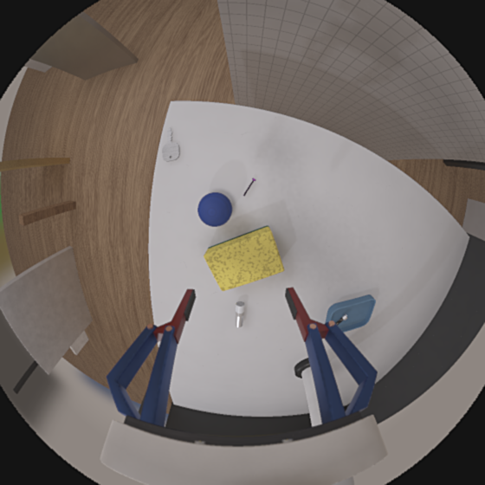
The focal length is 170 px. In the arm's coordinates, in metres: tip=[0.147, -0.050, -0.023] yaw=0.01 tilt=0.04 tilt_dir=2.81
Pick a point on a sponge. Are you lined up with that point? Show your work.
Sponge: at (244, 259)
Where the gripper would land: (242, 261)
Gap right in the picture ≈ 0.004 m
Gap up in the picture ≈ 0.003 m
Picture right, in the arm's axes = (cos(yaw), sin(yaw)) = (cos(0.01), sin(0.01)) = (1.000, 0.010)
Picture up, in the arm's axes = (-sin(yaw), cos(yaw)) = (-0.010, 1.000)
Move = gap right * picture right + gap up * picture up = 0.004 * (1.000, 0.010) + 0.003 * (-0.010, 1.000) = (0.004, 0.003) m
Goal = tip + move = (0.147, -0.050) + (0.004, 0.003) = (0.151, -0.047) m
Length of the move = sqrt(0.004^2 + 0.003^2) = 0.005 m
Lined up (within 0.02 m)? 0.005 < 0.02, so yes
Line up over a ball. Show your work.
Ball: at (215, 209)
Where the gripper would land: (242, 261)
Gap right in the picture ≈ -0.028 m
Gap up in the picture ≈ 0.068 m
Picture right, in the arm's axes = (cos(yaw), sin(yaw)) = (cos(0.01), sin(0.01)) = (1.000, 0.010)
Picture up, in the arm's axes = (-sin(yaw), cos(yaw)) = (-0.010, 1.000)
Move = gap right * picture right + gap up * picture up = -0.028 * (1.000, 0.010) + 0.068 * (-0.010, 1.000) = (-0.029, 0.068) m
Goal = tip + move = (0.147, -0.050) + (-0.029, 0.068) = (0.118, 0.018) m
Length of the move = sqrt((-0.029)^2 + 0.068^2) = 0.074 m
Already lined up (within 0.02 m)? 0.074 >= 0.02, so no
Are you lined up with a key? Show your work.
Key: at (171, 148)
Where the gripper would land: (242, 261)
Gap right in the picture ≈ -0.095 m
Gap up in the picture ≈ 0.152 m
Picture right, in the arm's axes = (cos(yaw), sin(yaw)) = (cos(0.01), sin(0.01)) = (1.000, 0.010)
Picture up, in the arm's axes = (-sin(yaw), cos(yaw)) = (-0.010, 1.000)
Move = gap right * picture right + gap up * picture up = -0.095 * (1.000, 0.010) + 0.152 * (-0.010, 1.000) = (-0.097, 0.151) m
Goal = tip + move = (0.147, -0.050) + (-0.097, 0.151) = (0.050, 0.101) m
Length of the move = sqrt((-0.097)^2 + 0.151^2) = 0.179 m
Lined up (within 0.02 m)? 0.179 >= 0.02, so no
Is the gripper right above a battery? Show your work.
Battery: at (239, 313)
Where the gripper would land: (242, 261)
Gap right in the picture ≈ -0.006 m
Gap up in the picture ≈ -0.104 m
Picture right, in the arm's axes = (cos(yaw), sin(yaw)) = (cos(0.01), sin(0.01)) = (1.000, 0.010)
Picture up, in the arm's axes = (-sin(yaw), cos(yaw)) = (-0.010, 1.000)
Move = gap right * picture right + gap up * picture up = -0.006 * (1.000, 0.010) + (-0.104) * (-0.010, 1.000) = (-0.005, -0.104) m
Goal = tip + move = (0.147, -0.050) + (-0.005, -0.104) = (0.142, -0.154) m
Length of the move = sqrt((-0.005)^2 + (-0.104)^2) = 0.104 m
Lined up (within 0.02 m)? 0.104 >= 0.02, so no
